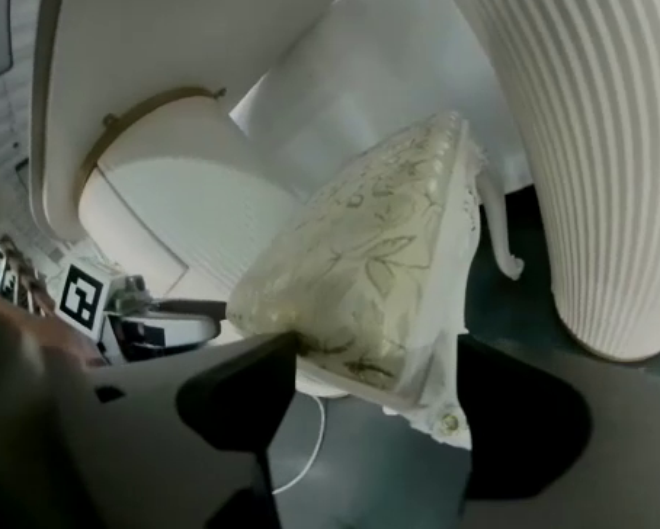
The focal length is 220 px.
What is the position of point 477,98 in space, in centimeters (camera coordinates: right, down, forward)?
(32.6, -37.5, 33.2)

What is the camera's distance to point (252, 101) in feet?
1.821

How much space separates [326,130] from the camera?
1.804ft

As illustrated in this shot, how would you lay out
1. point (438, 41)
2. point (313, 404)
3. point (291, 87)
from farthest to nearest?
1. point (313, 404)
2. point (291, 87)
3. point (438, 41)

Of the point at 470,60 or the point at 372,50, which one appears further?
the point at 372,50

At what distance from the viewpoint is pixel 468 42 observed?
0.251 m

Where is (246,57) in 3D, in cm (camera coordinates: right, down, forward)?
(-21.2, -44.7, 35.4)

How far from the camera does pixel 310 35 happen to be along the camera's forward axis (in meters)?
0.366

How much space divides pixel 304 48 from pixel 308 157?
0.316 metres

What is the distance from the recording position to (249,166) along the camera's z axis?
373 millimetres

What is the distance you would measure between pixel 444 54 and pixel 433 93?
0.310 feet

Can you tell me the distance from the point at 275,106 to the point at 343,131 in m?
0.228

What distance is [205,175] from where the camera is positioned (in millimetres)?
317

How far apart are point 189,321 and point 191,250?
0.505 ft

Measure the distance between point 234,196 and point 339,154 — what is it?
1.229 ft

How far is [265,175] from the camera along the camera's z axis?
15.61 inches

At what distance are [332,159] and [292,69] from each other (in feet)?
0.926

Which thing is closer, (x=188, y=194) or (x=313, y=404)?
(x=188, y=194)

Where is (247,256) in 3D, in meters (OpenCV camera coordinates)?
(-0.137, -0.011, 0.362)

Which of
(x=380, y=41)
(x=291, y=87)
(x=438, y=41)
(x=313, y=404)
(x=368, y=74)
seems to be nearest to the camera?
(x=438, y=41)

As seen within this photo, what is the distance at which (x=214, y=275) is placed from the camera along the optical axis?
13.59 inches

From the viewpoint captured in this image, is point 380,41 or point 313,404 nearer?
point 380,41

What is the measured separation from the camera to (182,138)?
29.2 cm
